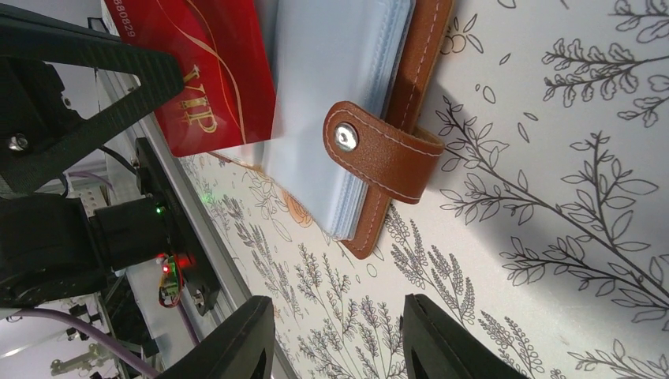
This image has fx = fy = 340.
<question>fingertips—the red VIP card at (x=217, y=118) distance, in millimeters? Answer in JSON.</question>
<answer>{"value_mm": 103}</answer>
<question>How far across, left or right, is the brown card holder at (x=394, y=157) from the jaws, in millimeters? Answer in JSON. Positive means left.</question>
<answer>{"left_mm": -15}</answer>
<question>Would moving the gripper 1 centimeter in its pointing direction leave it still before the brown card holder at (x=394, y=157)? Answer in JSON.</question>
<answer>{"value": true}</answer>
